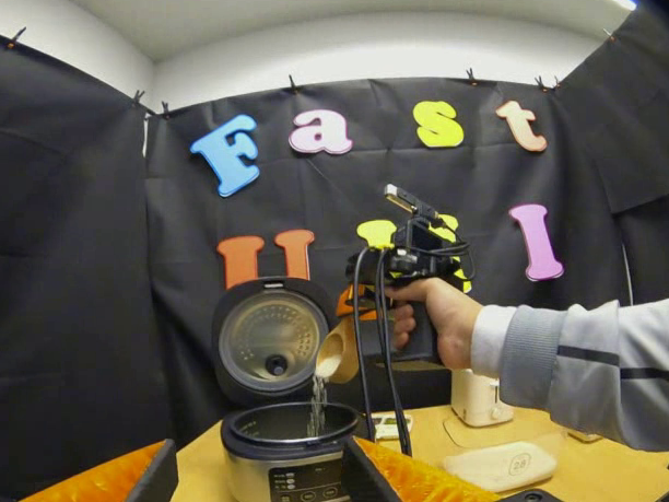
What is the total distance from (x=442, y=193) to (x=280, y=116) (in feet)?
2.209

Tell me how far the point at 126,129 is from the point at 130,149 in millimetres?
102

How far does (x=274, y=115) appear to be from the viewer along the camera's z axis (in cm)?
125.4

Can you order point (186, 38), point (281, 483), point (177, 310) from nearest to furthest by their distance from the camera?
point (281, 483) < point (177, 310) < point (186, 38)

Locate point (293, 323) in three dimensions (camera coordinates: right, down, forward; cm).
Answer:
(-8.4, 17.1, 71.2)

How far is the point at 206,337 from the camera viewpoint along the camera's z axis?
1.038 m

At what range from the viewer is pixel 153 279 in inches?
42.99

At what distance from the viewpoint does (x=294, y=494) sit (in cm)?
35.6

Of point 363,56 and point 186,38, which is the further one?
point 186,38

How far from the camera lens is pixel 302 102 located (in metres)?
1.256

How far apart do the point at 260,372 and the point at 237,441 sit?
27.1 centimetres

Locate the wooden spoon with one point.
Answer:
(336,353)

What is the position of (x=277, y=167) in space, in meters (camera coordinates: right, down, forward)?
(-0.192, -0.337, 1.196)

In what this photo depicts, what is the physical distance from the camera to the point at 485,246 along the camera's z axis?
1.056 meters

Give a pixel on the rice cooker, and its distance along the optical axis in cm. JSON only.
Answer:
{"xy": [288, 460], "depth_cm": 36.6}

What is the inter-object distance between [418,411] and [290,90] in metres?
1.362

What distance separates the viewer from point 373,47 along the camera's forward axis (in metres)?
1.396

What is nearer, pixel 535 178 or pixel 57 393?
pixel 57 393

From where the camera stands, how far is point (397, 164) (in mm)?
1167
